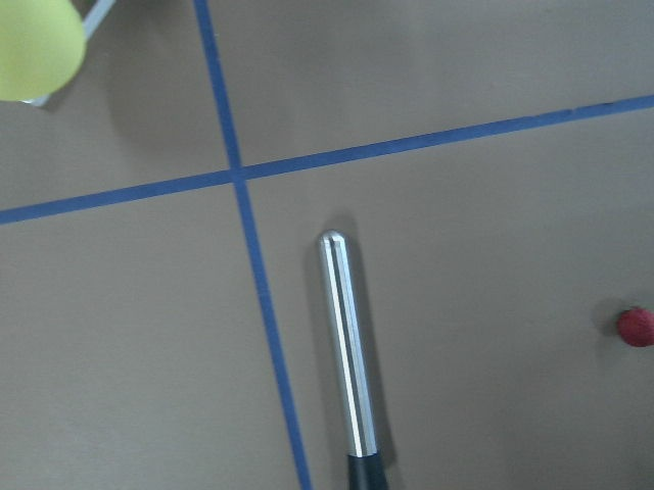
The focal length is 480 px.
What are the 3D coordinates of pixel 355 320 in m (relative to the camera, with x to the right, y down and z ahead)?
(0.021, 0.055, 0.365)

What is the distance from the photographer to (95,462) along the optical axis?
37.1 cm

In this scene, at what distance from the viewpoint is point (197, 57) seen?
342 millimetres

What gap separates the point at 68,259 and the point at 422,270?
266 millimetres

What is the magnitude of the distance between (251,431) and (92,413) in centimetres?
12.4

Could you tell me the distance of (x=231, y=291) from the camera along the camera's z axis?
36.1cm

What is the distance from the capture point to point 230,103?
13.65 inches

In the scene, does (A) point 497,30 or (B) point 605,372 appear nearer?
(A) point 497,30

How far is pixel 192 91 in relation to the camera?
13.57 inches

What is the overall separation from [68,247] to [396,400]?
27.6 centimetres

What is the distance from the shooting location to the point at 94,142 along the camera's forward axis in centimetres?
34.6

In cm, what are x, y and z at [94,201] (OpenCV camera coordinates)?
(-17.2, -3.4, 35.0)

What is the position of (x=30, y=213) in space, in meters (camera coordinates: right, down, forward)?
(-0.219, -0.025, 0.349)

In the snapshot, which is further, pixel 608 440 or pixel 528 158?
pixel 608 440

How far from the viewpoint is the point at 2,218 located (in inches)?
13.74

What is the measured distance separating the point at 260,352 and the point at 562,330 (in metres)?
0.239

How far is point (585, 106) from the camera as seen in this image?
35.8 centimetres

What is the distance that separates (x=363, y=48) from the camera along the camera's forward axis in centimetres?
34.7

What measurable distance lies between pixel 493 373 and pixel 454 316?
5.6 centimetres

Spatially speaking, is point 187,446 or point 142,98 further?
point 187,446

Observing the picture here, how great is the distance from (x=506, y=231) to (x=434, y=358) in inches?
4.47
